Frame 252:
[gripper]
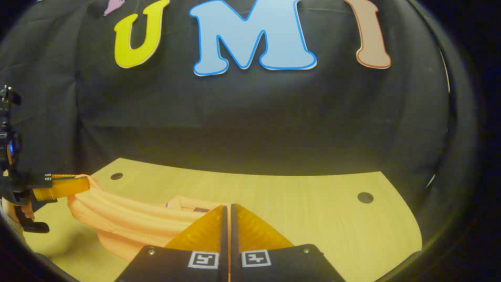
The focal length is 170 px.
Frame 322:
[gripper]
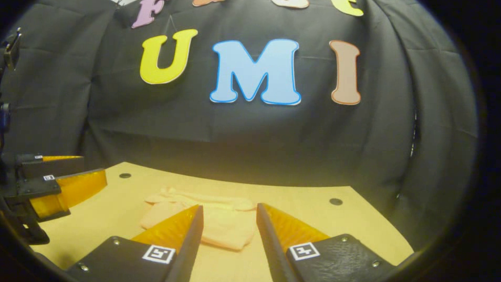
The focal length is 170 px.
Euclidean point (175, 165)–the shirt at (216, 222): 408 millimeters
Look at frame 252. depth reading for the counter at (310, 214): 347 millimeters
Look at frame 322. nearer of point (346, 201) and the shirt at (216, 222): the shirt at (216, 222)
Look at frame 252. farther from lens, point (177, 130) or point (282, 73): point (177, 130)
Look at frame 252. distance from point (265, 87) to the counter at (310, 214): 376 millimeters
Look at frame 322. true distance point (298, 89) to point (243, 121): 251 millimeters
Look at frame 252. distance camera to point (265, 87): 428 millimeters
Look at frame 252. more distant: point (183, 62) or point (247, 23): point (183, 62)
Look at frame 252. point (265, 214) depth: 361 millimeters
